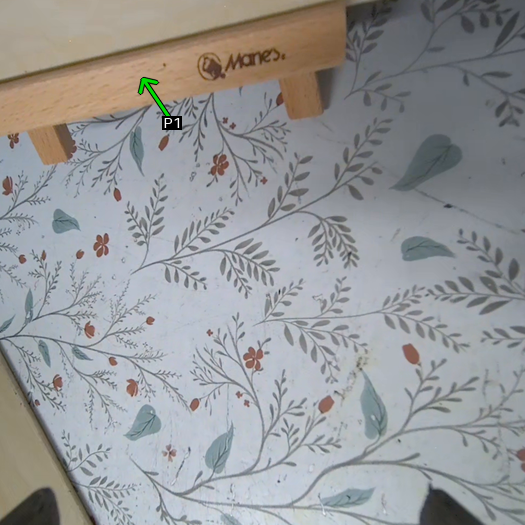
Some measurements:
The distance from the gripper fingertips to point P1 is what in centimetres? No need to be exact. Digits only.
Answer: 17
